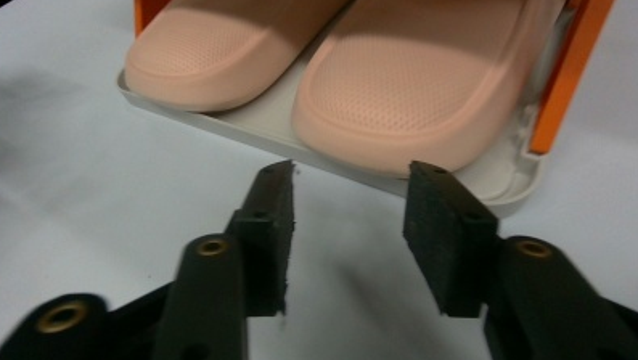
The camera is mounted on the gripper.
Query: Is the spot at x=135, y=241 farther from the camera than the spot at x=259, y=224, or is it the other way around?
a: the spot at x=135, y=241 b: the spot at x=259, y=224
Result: a
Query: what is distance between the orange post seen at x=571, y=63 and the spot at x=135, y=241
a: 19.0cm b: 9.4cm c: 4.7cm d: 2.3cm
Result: a
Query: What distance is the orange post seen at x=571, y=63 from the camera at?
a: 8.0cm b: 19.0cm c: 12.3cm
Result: c
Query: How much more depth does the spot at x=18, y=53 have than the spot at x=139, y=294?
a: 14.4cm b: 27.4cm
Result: a
